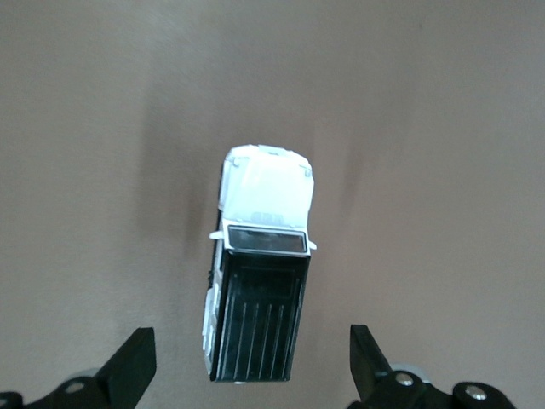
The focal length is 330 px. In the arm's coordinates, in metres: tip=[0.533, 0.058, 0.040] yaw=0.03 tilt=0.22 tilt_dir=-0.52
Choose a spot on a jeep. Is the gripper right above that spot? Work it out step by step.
Jeep: pixel (259, 285)
Spot straight below the gripper: (254, 333)
Offset right in the picture: about 0.004 m
Offset up in the picture: about 0.026 m
Picture right, in the arm's axes = (cos(yaw), sin(yaw)) = (cos(0.03), sin(0.03)) = (1.000, 0.030)
Picture up, in the arm's axes = (-sin(yaw), cos(yaw)) = (-0.030, 1.000)
Move = offset right * picture right + offset up * picture up = 0.004 * (1.000, 0.030) + 0.026 * (-0.030, 1.000) = (0.003, 0.026) m
New position = tip + move = (0.533, 0.058) + (0.003, 0.026) = (0.536, 0.084) m
Distance to move = sqrt(0.003^2 + 0.026^2) = 0.026 m
Lined up (within 0.02 m)? 0.026 >= 0.02, so no
